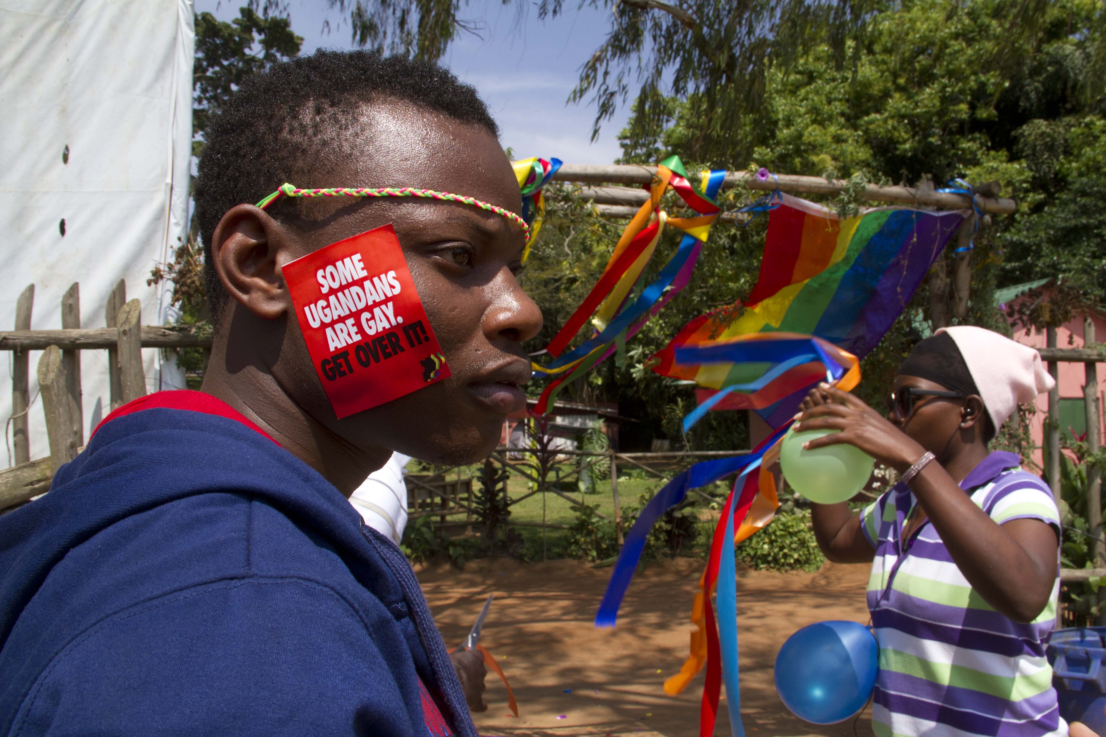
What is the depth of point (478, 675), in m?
1.95
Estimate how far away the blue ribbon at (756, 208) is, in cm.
408.6
